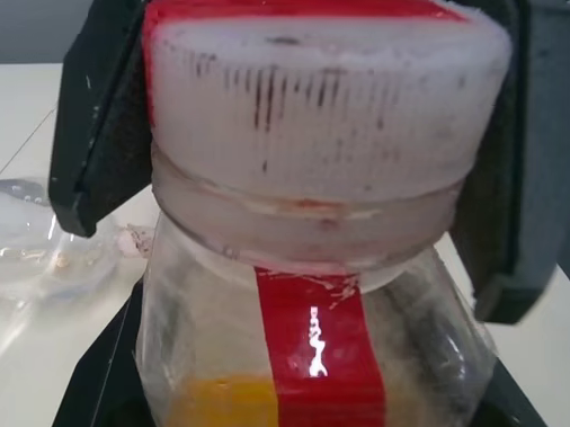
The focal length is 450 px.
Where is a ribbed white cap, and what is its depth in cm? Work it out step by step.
Pixel: (268, 142)
Edges: (151, 109), (482, 135)
Span in pixels = sqrt((482 - 151)^2 + (135 - 109)^2) = 332 px
Physical span ≈ 3.9 cm
Distance from the camera = focal length * physical span / span in pixels = 450 * 3.9 / 332 = 5.3 cm
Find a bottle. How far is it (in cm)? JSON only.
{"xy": [348, 406], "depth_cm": 5.3}
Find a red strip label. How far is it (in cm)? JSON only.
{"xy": [326, 372], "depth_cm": 5.3}
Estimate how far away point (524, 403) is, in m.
0.060
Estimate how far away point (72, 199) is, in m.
0.055
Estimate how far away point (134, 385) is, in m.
0.061
